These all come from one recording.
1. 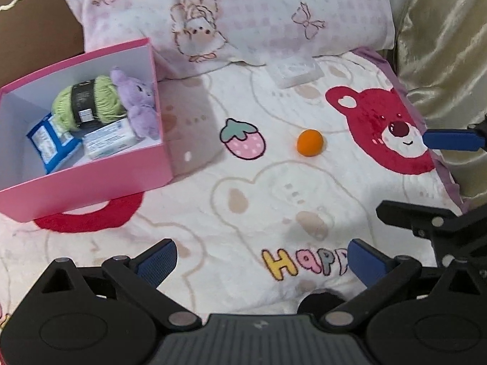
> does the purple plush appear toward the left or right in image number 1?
left
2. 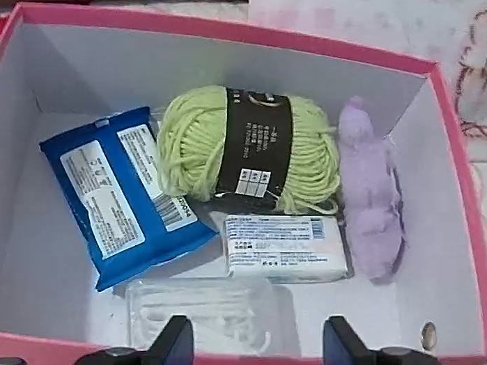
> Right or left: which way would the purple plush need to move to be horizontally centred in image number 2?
left
